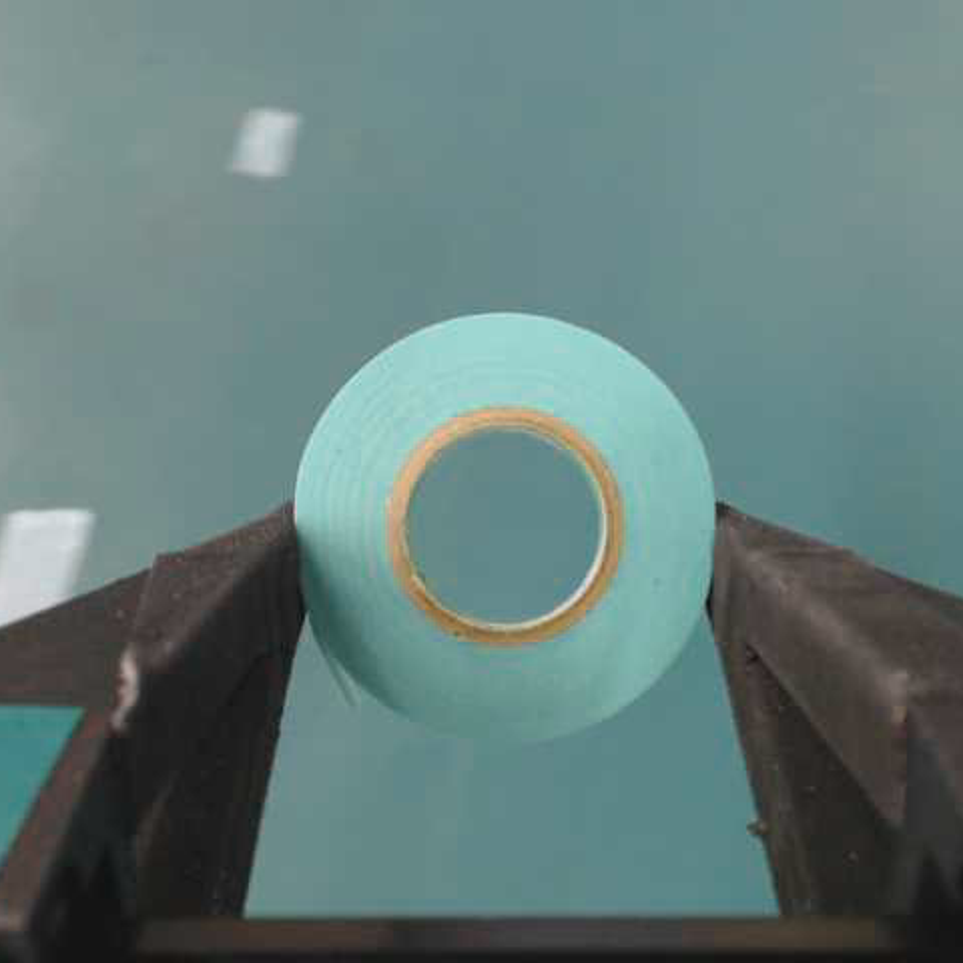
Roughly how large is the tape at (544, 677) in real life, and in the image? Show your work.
Physical span ~ 5.0 cm
Edges: (504, 313), (504, 739)
Span in pixels = 739 - 313 = 426 px
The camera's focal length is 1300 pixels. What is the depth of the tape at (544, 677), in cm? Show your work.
Distance from the camera = focal length * physical span / span in pixels = 1300 * 5.0 / 426 = 15.3 cm
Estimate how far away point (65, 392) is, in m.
0.32
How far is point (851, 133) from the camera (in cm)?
33.5
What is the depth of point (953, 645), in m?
0.10
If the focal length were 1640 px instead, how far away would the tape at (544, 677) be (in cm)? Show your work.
Distance from the camera = focal length * physical span / span in pixels = 1640 * 5.0 / 426 = 19.2 cm
